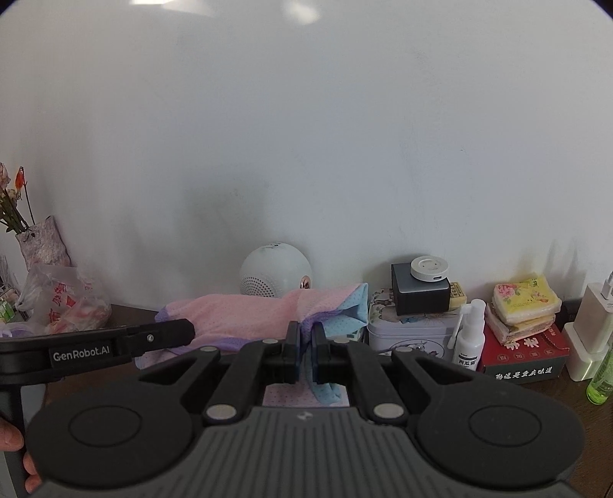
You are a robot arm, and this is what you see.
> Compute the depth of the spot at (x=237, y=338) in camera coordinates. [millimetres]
Approx. 151 mm
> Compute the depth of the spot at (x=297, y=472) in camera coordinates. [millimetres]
Approx. 39 mm
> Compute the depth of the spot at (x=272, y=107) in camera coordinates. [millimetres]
Approx. 273 mm
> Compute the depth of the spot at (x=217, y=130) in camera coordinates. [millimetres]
Approx. 302 mm
